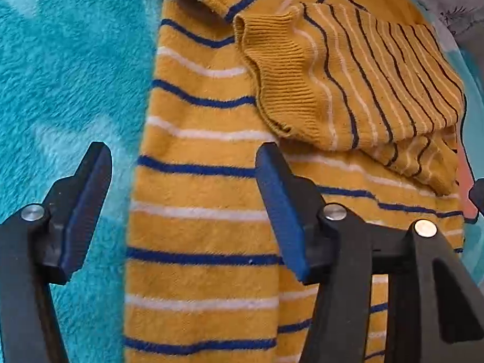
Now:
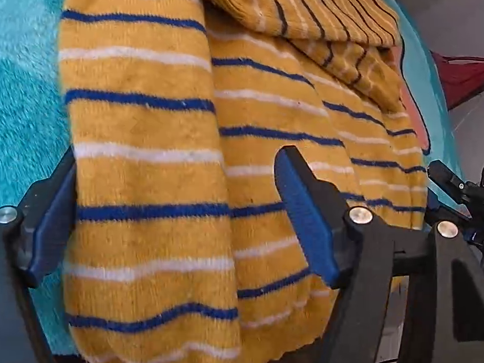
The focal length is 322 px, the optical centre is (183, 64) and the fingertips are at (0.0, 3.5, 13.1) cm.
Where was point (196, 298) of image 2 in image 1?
out of view
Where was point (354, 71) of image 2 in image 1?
[416, 165]
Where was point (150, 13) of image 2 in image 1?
[225, 164]
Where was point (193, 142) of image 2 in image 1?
[255, 294]
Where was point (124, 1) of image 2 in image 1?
[201, 146]
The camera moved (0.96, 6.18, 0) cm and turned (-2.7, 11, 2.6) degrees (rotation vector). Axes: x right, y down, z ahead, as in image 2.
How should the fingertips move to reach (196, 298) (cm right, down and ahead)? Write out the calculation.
In image 1: out of view, so can't triangulate
Depth by eye ~ 9.0 cm
Right of the camera ~ 0.5 cm
Down from the camera ~ 8.1 cm
Offset = (right, down, depth) - fingertips = (0.5, 8.1, 9.0) - (0.0, 3.5, 13.1) = (0.5, 4.6, -4.1) cm
Would the fingertips close on that exact spot? no
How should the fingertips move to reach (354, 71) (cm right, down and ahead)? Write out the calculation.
In image 1: (416, 165)
Lens distortion: too large to triangulate
Depth by eye ~ 25.1 cm
Right of the camera ~ 14.8 cm
Down from the camera ~ 0.6 cm
Offset = (right, down, depth) - fingertips = (14.8, 0.6, 25.1) - (0.0, 3.5, 13.1) = (14.8, -2.9, 12.0) cm
Would the fingertips close on that exact spot? no
